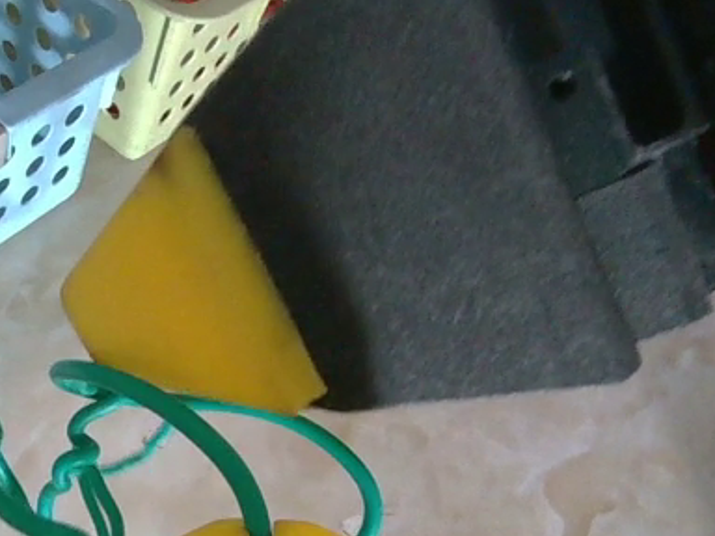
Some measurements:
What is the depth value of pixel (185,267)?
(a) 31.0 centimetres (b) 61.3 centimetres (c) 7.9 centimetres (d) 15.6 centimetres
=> c
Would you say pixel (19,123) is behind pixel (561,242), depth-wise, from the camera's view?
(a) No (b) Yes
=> b
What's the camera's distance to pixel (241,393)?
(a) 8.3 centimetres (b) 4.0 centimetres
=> a
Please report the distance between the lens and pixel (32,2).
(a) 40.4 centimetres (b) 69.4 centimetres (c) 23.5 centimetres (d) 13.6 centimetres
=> c
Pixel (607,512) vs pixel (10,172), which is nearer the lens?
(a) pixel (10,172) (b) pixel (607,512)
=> a
